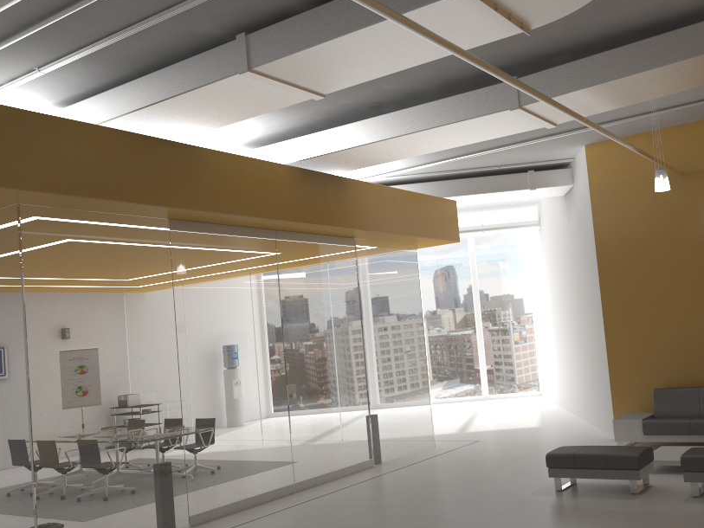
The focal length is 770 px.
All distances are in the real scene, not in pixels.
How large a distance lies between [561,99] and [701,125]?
4.27 m

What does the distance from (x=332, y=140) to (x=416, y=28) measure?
4206mm

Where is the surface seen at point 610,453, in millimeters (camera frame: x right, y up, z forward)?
(2680, -1967, 7806)

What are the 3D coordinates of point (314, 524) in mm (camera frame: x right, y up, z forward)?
(-373, -2620, 7649)

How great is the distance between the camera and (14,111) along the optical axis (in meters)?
6.54

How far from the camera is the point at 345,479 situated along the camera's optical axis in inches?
396

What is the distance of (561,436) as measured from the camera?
12058 millimetres

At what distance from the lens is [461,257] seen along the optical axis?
65.3ft

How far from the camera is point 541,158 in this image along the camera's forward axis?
41.0ft

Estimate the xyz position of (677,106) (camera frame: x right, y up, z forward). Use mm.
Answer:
(4254, 2053, 9952)

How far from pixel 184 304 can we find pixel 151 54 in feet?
8.93

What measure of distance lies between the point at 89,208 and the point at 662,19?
18.5 ft

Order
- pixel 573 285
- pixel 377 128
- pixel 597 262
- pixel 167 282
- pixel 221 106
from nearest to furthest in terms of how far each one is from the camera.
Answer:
pixel 221 106 < pixel 167 282 < pixel 377 128 < pixel 597 262 < pixel 573 285

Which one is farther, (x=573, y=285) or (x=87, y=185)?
(x=573, y=285)

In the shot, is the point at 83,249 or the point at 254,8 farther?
the point at 83,249

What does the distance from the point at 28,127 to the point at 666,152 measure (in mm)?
8571

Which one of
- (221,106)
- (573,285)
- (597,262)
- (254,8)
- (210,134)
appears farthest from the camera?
(573,285)

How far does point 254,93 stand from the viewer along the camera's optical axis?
7.05 m

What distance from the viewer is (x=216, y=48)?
6.66m

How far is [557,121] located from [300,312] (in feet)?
13.0

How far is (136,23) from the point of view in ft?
20.7

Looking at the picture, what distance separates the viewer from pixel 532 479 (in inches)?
349
